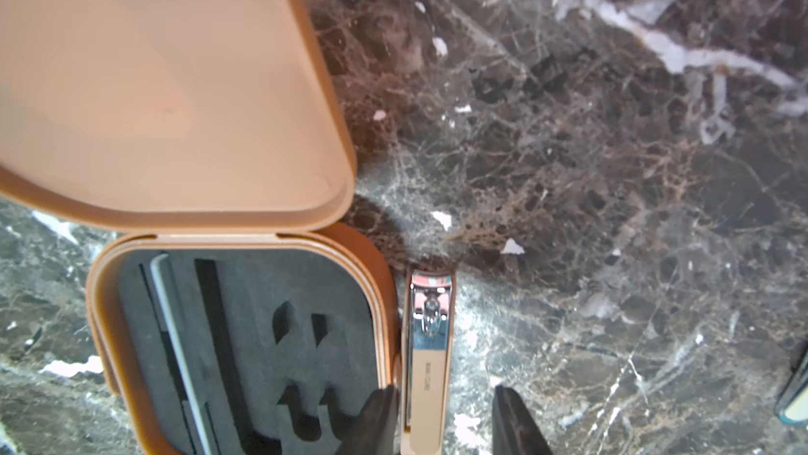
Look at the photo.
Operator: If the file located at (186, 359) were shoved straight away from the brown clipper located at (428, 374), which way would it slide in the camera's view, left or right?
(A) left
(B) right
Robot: A
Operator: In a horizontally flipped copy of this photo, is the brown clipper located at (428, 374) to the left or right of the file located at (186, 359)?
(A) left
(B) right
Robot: A
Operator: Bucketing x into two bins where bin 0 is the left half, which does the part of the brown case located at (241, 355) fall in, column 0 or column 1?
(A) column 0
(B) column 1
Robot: A
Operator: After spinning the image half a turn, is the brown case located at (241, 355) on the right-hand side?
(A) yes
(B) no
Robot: A
